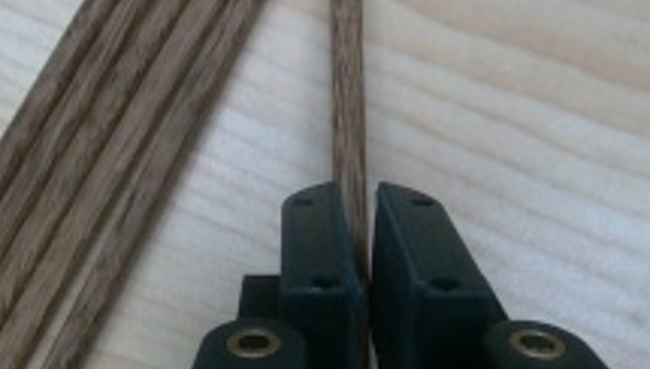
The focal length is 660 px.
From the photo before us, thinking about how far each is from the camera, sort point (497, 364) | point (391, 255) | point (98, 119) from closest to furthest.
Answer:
point (497, 364)
point (391, 255)
point (98, 119)

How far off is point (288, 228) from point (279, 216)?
0.123 feet

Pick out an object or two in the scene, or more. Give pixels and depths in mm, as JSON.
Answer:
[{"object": "single thin brown wooden stick", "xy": [346, 31], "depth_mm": 147}]

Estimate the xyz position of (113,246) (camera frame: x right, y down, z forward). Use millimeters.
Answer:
(-40, 12, 122)

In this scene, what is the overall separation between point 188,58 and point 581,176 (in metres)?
0.09

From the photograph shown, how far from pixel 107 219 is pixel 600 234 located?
0.10 m

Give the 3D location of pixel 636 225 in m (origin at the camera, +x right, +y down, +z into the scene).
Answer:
(0.062, 0.008, 0.135)

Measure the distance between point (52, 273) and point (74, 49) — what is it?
0.165 ft

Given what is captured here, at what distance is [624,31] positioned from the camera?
0.15 meters

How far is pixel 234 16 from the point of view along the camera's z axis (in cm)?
14.5

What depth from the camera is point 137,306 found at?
12.0 cm

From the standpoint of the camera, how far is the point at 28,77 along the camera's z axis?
5.49 inches

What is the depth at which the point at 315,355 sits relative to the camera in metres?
0.08

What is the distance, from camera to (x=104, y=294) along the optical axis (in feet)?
0.39

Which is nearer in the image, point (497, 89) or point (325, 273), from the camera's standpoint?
point (325, 273)

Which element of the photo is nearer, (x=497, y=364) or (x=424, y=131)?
(x=497, y=364)

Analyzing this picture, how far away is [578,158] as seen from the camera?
5.52 inches

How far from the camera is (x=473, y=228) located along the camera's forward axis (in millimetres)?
132
